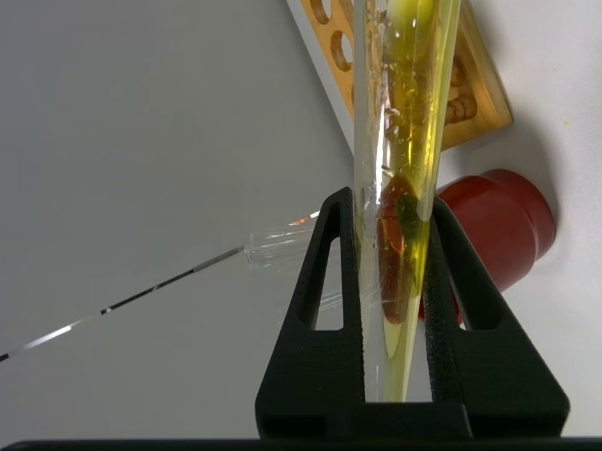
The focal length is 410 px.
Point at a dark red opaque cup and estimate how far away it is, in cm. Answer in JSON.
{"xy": [497, 204], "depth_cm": 24.8}
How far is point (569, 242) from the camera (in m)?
0.261
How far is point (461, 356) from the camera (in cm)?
7.4
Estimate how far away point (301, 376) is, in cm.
7.3
